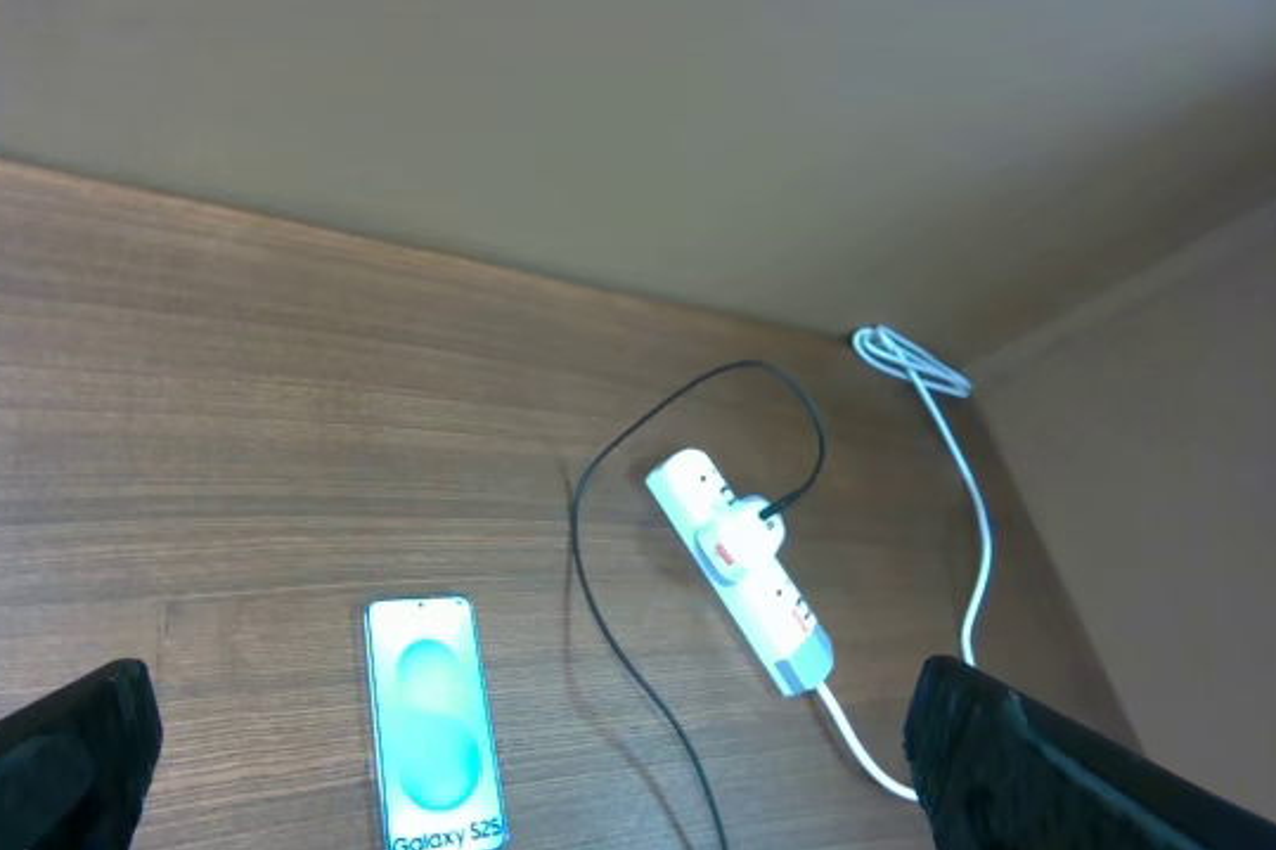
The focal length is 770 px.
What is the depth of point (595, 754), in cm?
49.3
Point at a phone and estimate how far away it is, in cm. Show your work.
Pixel: (432, 718)
Edges: (375, 732), (490, 719)
Span in the image = √((490 - 375)² + (732 - 719)²) = 116 px
True span ≈ 6.9 cm
Distance from the camera = focal length · true span / span in the image = 770 · 6.9 / 116 = 45.8 cm
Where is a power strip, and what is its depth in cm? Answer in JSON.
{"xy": [775, 616], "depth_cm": 59.5}
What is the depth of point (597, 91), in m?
0.517
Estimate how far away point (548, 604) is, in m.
0.526
